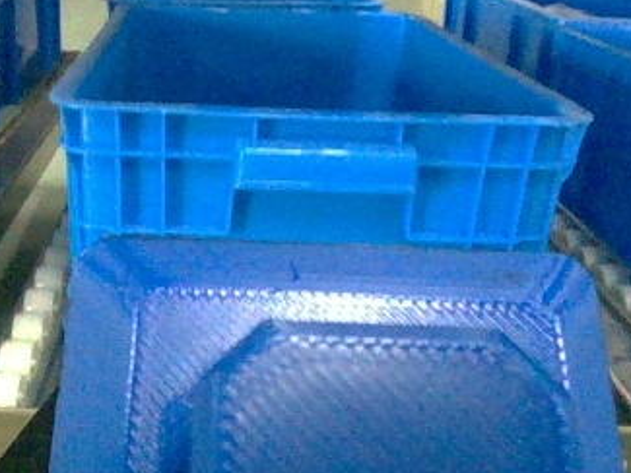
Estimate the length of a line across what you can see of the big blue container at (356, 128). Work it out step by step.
Real span ≈ 30.1 cm
Edge pixels: (65, 130), (583, 127)
Span in the image = √((583 - 65)² + (130 - 127)²) = 518 px
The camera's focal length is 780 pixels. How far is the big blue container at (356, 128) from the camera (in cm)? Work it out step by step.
Depth = focal length · real span / span in the image = 780 · 30.1 / 518 = 45.3 cm
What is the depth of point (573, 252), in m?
0.71
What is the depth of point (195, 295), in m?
0.07
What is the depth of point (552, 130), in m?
0.45
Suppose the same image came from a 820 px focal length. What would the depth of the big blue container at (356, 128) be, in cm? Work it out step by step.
Depth = focal length · real span / span in the image = 820 · 30.1 / 518 = 47.6 cm
